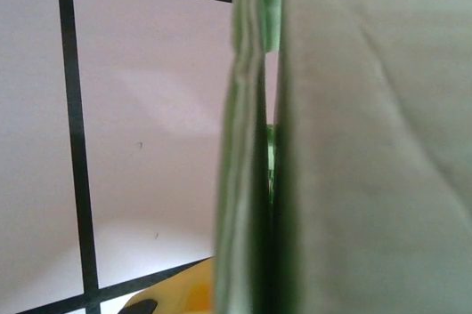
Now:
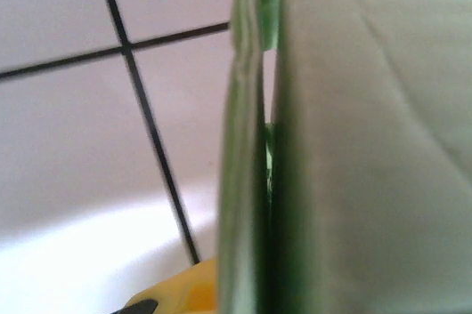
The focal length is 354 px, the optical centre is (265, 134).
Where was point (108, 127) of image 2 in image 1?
[6, 58]
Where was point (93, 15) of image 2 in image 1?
out of view
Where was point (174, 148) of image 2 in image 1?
[97, 112]
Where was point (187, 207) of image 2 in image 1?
[95, 193]
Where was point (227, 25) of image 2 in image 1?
out of view
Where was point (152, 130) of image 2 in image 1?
[72, 80]
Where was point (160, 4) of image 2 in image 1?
out of view
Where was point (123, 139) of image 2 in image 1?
[25, 80]
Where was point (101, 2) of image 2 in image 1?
out of view
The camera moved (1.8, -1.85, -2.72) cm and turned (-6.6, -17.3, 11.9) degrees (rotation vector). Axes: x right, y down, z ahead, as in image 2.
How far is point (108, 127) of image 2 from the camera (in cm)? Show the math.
Match in image 1: (6, 58)
Lens distortion: small
Without the rotation = (6, 58) rotated by (6.6, 17.3, -11.9) degrees = (128, 68)
Parallax in y = 68 - 127 = -59 px
Pixels from centre = 68 - 134 = -66 px
Depth = (focal length · move down - pixels from centre · move ahead) / parallax = (354 · (-1.85) - (-66) · (-2.72)) / (-59) = (-654.9 - 179.52) / (-59) = -834.42 / (-59) = 14.1 cm
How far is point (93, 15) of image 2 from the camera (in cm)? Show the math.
Match in image 1: out of view, so can't triangulate
Estimated depth ≈ 14.2 cm
